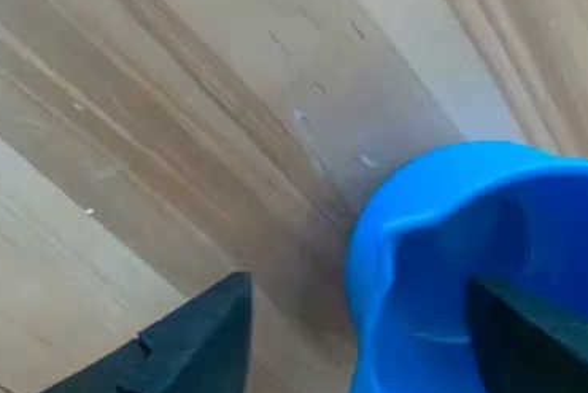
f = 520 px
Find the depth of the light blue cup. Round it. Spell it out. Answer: Five inches
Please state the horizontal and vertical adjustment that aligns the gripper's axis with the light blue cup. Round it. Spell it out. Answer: Right by two inches / up by zero inches
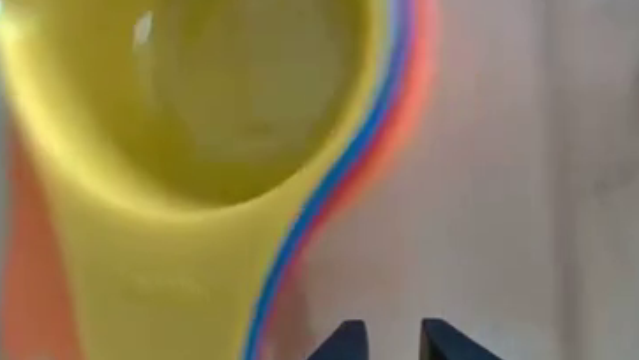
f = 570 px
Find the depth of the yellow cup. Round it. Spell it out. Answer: Six inches
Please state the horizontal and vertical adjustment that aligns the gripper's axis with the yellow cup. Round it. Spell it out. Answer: Left by two inches / up by two inches
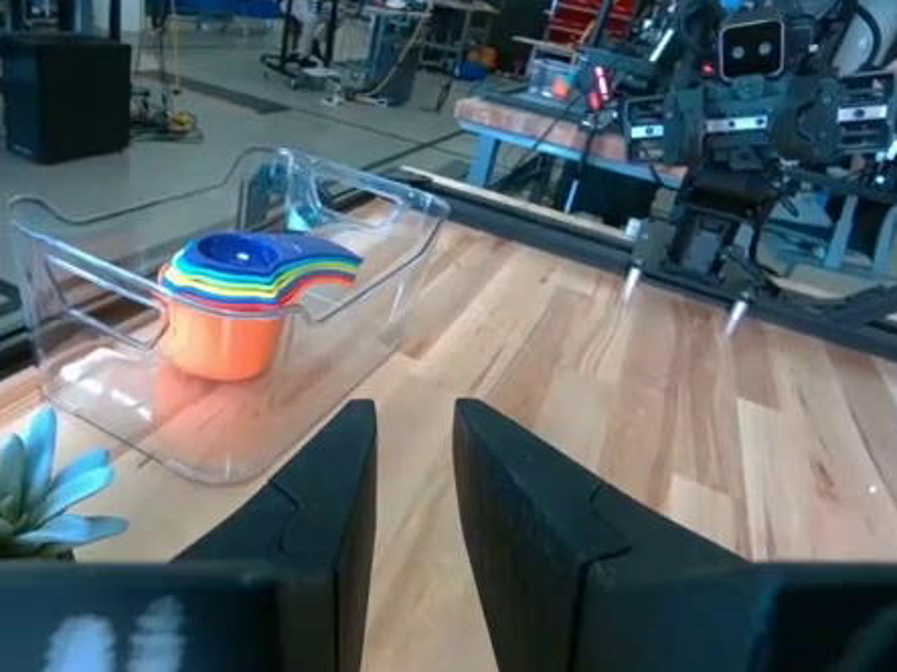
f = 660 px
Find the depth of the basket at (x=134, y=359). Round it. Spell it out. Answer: Fifteen inches
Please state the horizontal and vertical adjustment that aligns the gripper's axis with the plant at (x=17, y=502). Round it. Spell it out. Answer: Left by four inches / down by two inches
